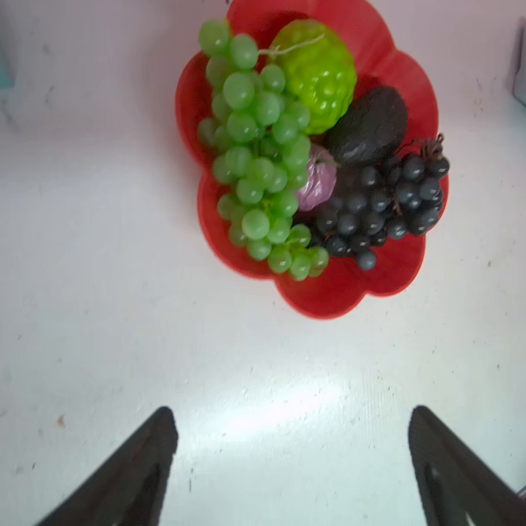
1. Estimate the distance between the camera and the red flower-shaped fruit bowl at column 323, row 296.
25.0 centimeters
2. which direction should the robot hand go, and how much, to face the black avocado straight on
6.5 centimeters to the right and 6.1 centimeters up
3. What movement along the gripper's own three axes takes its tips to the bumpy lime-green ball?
2.0 centimeters to the right, 10.8 centimeters up and 18.5 centimeters forward
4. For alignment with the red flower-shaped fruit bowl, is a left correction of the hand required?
no
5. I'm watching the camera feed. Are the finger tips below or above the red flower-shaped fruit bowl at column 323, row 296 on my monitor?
below
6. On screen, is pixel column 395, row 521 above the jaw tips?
no
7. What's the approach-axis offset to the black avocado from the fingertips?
21.1 centimeters
